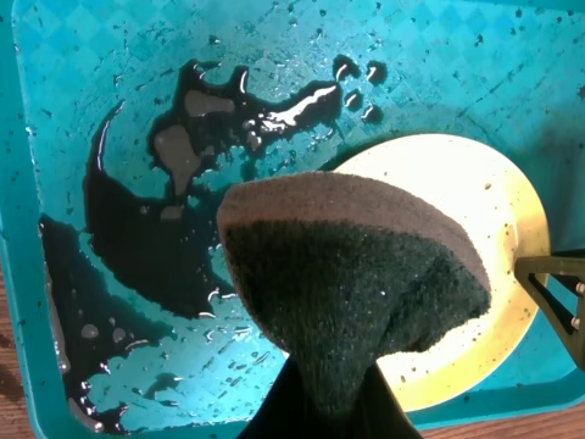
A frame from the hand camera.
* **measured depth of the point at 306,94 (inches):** 9
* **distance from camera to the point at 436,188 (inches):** 9
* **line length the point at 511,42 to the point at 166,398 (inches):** 12
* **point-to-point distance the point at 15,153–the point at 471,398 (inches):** 13
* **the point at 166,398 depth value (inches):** 10
